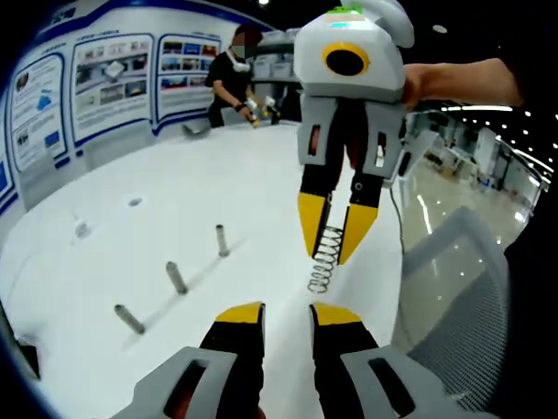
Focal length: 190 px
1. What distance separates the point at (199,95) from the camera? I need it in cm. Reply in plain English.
The point at (199,95) sits about 207.6 cm away.
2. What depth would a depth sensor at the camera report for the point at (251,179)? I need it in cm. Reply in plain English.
The depth is 54.7 cm.
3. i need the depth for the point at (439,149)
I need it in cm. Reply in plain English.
I'd say 399.8 cm.
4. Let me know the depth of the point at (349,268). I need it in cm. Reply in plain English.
The depth is 29.7 cm.
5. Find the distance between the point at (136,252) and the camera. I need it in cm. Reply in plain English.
Roughly 27.5 cm from the viewpoint.
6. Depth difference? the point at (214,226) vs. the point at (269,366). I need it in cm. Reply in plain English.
20.0 cm farther.
